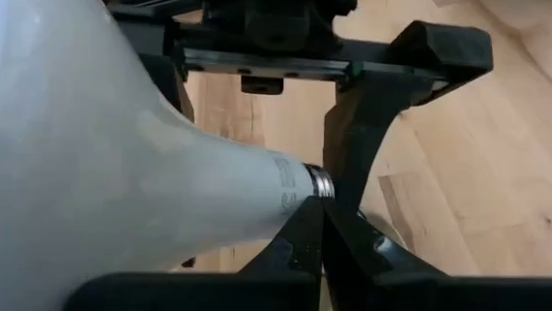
3D dist the surface at column 344, row 77 to the surface at column 368, row 190 (mm) ... 134
foreground pick, the surface at column 212, row 81 vs the surface at column 211, row 25 ... surface at column 211, row 25
far object the surface at column 366, row 119 vs the surface at column 499, row 218 ... surface at column 499, row 218
the surface at column 368, row 190 depth (from camera) (mm) ... 249
the surface at column 273, row 52 distance from viewpoint (mm) ... 133
the surface at column 344, row 77 z distance from camera (mm) ... 139
the surface at column 212, row 81 to the surface at column 499, row 218 straight line (mm) ... 306
